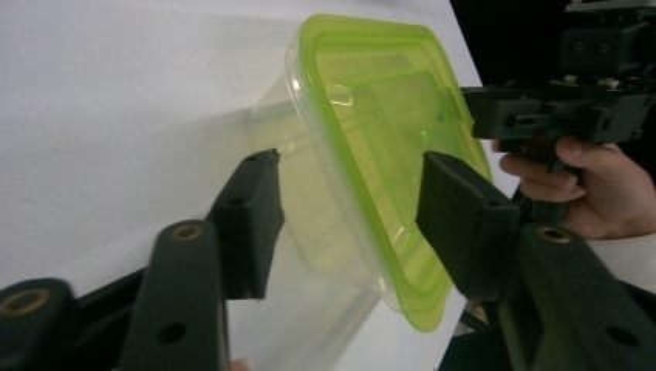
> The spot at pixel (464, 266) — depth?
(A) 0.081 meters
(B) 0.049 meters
A
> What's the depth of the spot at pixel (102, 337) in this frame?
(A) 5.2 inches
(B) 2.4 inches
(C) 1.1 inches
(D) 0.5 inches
B
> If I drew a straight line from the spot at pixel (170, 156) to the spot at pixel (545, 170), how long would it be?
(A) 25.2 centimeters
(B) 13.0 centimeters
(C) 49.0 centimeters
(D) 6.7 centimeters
A
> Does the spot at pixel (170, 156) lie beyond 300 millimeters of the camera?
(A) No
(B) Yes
A
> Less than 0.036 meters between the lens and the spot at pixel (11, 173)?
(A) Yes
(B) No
B
